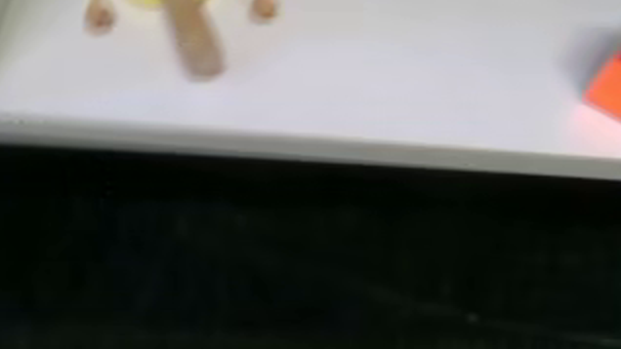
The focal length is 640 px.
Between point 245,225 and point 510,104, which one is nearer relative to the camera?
point 510,104

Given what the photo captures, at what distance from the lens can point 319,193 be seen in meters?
0.35

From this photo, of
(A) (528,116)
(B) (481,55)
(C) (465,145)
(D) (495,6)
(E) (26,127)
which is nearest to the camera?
(E) (26,127)

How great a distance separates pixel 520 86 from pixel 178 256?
17.6 centimetres

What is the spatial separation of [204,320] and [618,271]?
0.22 metres

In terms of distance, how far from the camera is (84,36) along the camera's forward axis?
0.26m

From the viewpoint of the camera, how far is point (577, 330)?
329mm

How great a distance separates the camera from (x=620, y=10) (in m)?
0.36

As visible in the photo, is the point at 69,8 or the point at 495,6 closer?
the point at 69,8

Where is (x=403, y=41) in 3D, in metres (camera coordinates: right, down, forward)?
(0.042, -0.061, 0.306)

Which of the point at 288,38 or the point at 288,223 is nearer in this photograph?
the point at 288,38

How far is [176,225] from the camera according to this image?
316mm

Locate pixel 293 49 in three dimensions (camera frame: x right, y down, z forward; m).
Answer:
(-0.008, -0.055, 0.285)

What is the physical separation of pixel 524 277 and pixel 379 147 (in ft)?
0.44

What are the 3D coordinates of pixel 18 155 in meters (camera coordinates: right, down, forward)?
(-0.154, -0.010, 0.323)

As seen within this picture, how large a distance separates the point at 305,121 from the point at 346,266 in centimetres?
9.6

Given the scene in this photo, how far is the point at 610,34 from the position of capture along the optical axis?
1.136ft

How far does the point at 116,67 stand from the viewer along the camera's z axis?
25.4 centimetres

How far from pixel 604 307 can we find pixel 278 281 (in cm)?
16.8

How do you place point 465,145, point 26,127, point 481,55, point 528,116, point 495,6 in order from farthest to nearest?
1. point 495,6
2. point 481,55
3. point 528,116
4. point 465,145
5. point 26,127

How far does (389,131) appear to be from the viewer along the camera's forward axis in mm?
264

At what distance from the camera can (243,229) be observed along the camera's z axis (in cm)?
32.3
